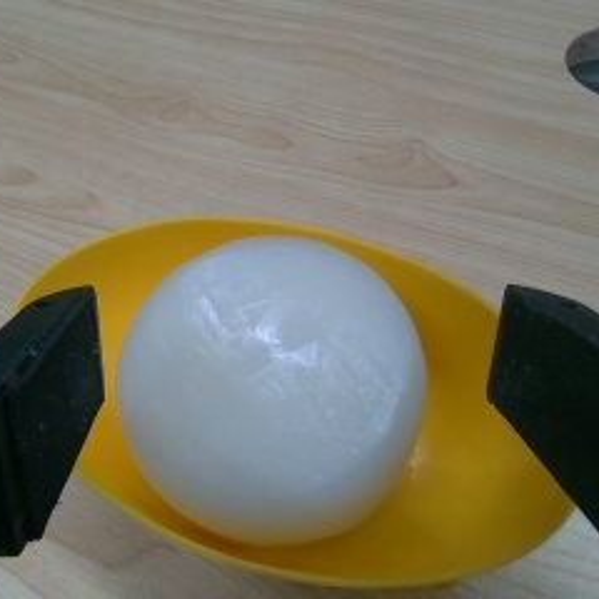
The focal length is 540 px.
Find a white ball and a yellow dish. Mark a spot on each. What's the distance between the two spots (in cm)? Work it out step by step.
White ball: at (273, 380), depth ≈ 10.2 cm
Yellow dish: at (477, 505), depth ≈ 10.8 cm
Offset across the image ≈ 4.9 cm
Depth offset = 10.8 − 10.2 = 0.6 cm
Straight-line distance = √(offset across the image² + depth offset²) = √(4.9² + 0.6²) = 4.9 cm
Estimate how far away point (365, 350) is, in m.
0.10
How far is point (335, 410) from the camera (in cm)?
10.0
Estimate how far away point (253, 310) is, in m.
0.11
